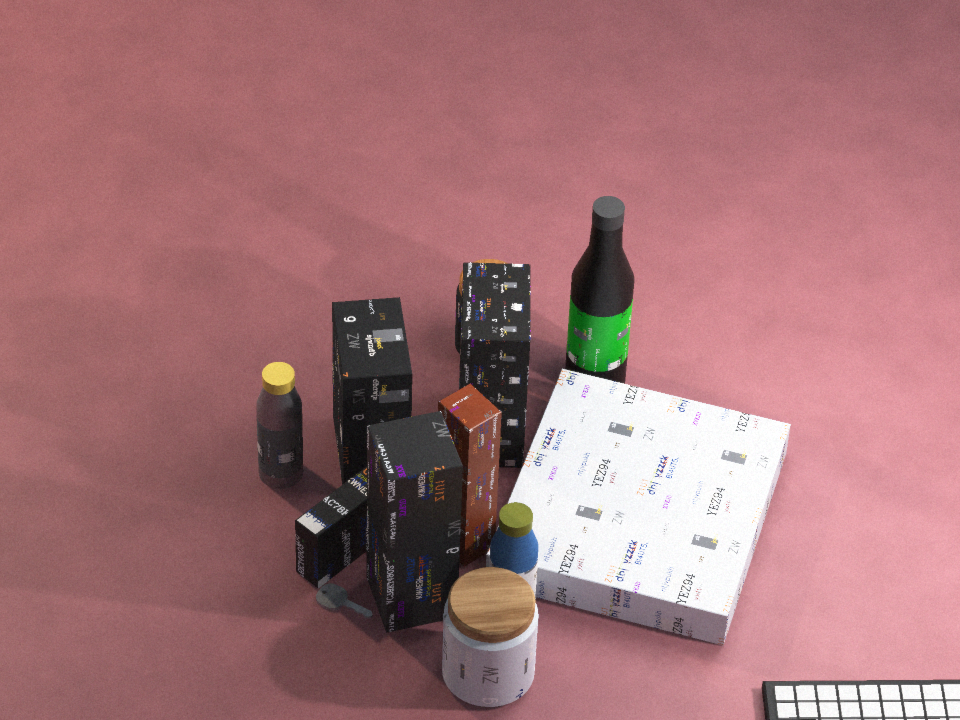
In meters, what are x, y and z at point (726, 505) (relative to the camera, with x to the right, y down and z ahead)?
(0.229, 0.135, 2.880)

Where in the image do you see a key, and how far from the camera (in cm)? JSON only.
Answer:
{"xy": [338, 600], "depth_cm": 284.0}

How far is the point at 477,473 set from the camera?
9.161 ft

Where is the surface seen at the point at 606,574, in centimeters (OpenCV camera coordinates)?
(11.5, 19.5, 281.8)

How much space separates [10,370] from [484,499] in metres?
0.521

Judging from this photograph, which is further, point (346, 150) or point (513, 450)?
point (346, 150)

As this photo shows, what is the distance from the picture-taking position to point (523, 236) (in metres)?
3.185

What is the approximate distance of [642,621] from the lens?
2.831m

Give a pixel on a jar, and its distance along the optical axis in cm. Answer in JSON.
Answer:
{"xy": [489, 637], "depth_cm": 269.1}

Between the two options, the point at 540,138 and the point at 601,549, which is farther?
the point at 540,138

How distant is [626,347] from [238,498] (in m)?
0.403

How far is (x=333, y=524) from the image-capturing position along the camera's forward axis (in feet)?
9.220

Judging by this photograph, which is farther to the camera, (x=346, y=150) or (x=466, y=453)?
(x=346, y=150)

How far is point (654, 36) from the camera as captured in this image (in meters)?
3.410

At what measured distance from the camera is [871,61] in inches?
133.53

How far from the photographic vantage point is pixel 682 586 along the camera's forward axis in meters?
2.811

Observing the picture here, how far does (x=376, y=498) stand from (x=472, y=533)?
14.5 cm

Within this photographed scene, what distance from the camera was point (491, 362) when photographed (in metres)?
2.858

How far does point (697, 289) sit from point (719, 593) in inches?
17.17
